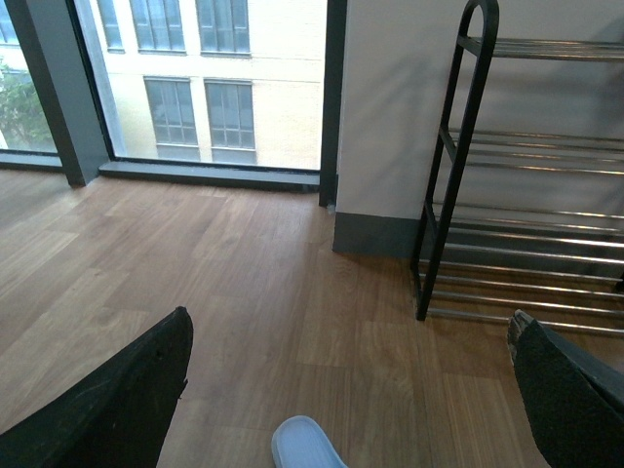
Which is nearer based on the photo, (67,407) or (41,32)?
(67,407)

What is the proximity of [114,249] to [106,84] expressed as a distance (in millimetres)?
747

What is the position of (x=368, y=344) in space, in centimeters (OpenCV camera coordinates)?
(11.0, 20.8, 75.5)

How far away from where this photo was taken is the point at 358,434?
1.987ft

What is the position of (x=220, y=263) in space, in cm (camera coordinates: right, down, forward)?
(-22.8, 6.5, 97.9)

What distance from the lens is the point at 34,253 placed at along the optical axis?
1015 millimetres

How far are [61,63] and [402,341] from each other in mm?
1351

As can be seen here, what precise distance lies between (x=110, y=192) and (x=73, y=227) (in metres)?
0.248

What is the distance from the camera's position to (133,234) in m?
1.101

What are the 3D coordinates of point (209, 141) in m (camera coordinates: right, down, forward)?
(-0.406, -0.380, 1.540)

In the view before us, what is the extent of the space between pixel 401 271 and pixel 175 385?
90.0cm

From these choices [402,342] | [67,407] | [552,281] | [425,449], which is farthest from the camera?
[552,281]

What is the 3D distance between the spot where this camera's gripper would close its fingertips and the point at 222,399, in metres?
0.629

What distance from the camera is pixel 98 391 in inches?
2.69

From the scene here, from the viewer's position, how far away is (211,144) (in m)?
1.545

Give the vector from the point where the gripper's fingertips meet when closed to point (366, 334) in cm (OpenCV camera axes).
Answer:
(10.0, 17.3, 67.5)

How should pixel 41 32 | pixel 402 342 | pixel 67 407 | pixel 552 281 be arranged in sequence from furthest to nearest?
pixel 41 32, pixel 552 281, pixel 402 342, pixel 67 407

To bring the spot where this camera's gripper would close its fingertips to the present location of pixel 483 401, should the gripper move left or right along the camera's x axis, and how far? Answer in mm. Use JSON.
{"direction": "right", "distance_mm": 283}

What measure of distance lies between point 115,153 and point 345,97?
1.102 metres

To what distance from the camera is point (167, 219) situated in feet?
3.862

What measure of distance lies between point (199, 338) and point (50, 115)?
3.409 feet

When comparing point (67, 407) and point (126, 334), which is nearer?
point (67, 407)

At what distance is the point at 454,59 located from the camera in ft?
2.239

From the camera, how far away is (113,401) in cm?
6.8

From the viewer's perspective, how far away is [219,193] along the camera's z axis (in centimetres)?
134.6

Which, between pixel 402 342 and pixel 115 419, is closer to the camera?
pixel 115 419

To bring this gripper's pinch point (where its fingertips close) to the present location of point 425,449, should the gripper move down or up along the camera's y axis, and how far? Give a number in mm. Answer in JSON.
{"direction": "down", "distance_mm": 301}
